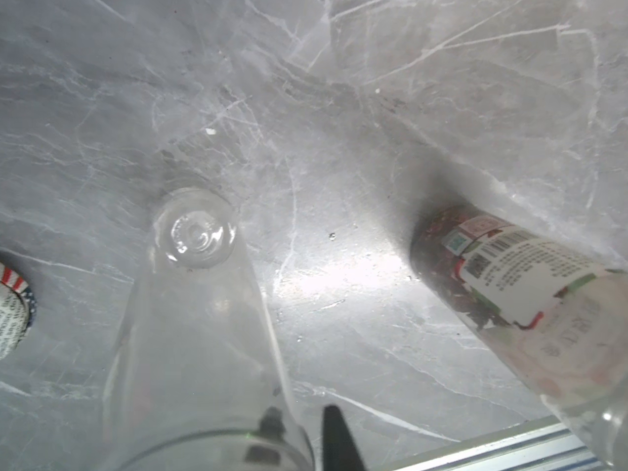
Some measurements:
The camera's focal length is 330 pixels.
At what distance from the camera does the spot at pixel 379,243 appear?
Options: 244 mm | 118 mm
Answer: 244 mm
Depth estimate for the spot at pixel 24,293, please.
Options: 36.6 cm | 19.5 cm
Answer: 19.5 cm
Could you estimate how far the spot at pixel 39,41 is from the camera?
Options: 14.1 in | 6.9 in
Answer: 6.9 in
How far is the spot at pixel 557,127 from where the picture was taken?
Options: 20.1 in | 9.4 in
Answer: 9.4 in
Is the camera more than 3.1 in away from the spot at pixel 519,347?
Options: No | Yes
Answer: Yes
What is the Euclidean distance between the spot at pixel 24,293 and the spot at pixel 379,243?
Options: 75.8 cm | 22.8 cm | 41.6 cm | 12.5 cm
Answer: 22.8 cm
